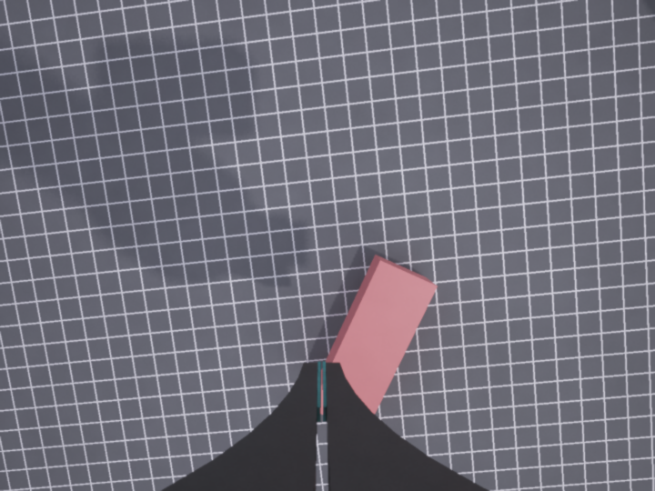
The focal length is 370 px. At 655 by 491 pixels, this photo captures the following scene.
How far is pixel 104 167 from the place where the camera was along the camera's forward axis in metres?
0.209

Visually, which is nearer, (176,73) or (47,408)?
(176,73)

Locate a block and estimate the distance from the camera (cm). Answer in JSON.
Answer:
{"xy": [379, 328], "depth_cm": 18.7}

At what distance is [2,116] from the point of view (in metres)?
0.208

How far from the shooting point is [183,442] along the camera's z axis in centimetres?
22.3

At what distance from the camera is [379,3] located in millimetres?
196

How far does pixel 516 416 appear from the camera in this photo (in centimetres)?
21.5

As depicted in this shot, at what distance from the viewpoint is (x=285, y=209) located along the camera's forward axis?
0.682 feet

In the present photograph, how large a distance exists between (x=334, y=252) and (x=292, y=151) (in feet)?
0.201

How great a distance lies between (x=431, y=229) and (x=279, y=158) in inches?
3.71

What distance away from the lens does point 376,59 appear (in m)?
0.199

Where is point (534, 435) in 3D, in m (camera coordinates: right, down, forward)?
(0.122, 0.112, 0.216)

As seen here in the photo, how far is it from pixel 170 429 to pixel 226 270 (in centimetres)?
10.4

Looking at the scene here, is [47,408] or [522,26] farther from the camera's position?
[47,408]

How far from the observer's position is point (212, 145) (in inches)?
8.09

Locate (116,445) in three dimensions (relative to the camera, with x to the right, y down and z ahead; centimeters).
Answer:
(-12.9, 12.2, 22.4)

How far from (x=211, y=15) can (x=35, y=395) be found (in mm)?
246
